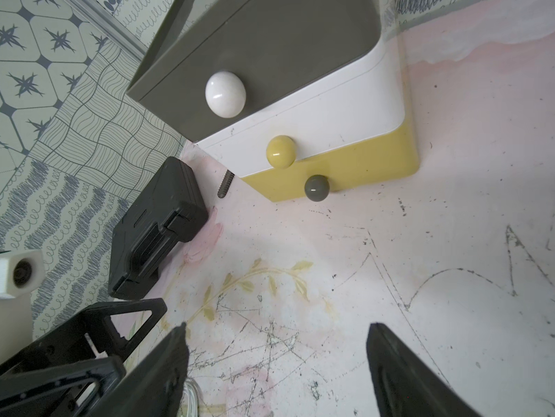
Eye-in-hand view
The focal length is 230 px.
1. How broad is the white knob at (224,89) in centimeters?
2.8 centimeters.
